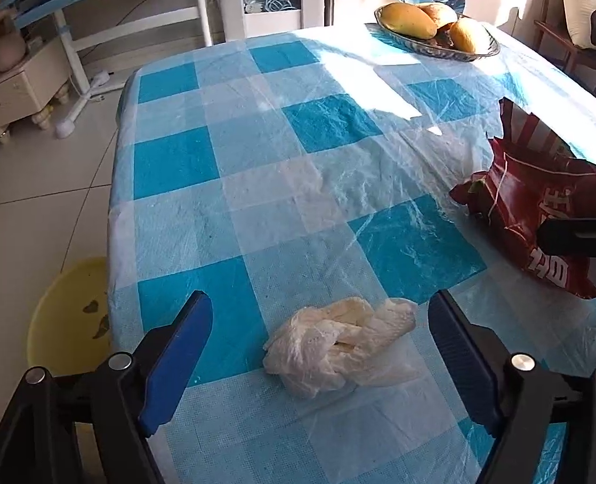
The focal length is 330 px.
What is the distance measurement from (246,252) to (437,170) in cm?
12.7

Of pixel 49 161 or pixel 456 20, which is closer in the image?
pixel 456 20

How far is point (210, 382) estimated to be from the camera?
126 millimetres

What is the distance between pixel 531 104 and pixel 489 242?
0.19m

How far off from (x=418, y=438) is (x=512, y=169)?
5.97 inches

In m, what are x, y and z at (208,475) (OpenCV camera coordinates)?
(-0.036, 0.093, 0.103)

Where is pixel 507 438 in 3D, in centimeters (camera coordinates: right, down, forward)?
(3.9, 4.0, 4.5)

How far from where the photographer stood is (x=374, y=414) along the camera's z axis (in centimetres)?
11.7

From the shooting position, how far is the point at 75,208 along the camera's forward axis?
2.530 ft

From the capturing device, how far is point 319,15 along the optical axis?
37.59 inches

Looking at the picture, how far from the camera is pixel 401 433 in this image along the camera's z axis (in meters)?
0.11

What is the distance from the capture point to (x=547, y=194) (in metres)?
0.14

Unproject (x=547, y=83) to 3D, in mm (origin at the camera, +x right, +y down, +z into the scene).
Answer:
(286, -175, 263)

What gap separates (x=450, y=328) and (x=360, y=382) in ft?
0.16

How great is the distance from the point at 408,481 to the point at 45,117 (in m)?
1.54

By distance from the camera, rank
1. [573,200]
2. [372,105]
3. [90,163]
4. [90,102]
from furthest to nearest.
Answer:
1. [90,102]
2. [90,163]
3. [372,105]
4. [573,200]

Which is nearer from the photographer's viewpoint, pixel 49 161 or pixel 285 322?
pixel 285 322

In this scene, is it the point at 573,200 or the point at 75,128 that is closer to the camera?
the point at 573,200

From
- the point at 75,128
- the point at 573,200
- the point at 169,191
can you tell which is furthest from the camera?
the point at 75,128

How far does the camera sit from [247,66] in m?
0.27

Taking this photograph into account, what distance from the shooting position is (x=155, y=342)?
0.08 metres

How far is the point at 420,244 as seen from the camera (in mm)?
161

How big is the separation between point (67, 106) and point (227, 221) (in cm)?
145.8
